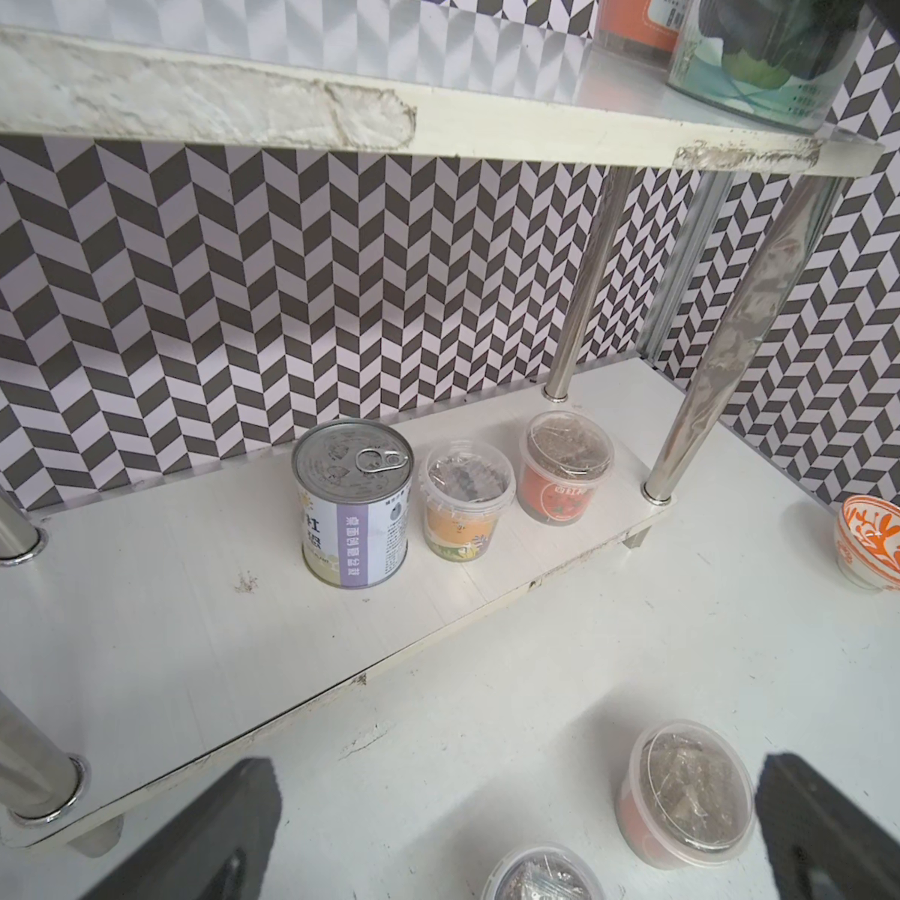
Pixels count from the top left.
The sideways correction needed to align the end effector with the can at x=353, y=460 is 3.5 inches to the left.
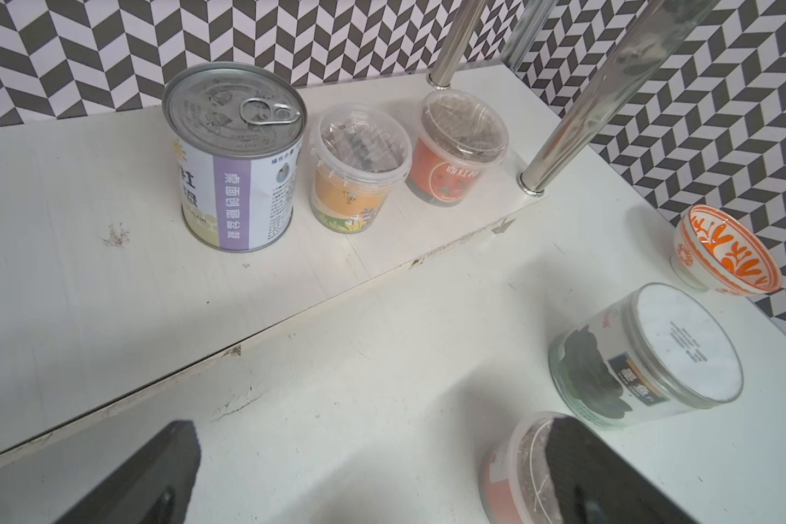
The sideways correction needed to align the end effector with the silver can at x=234, y=112 is 2.6 inches to the left.
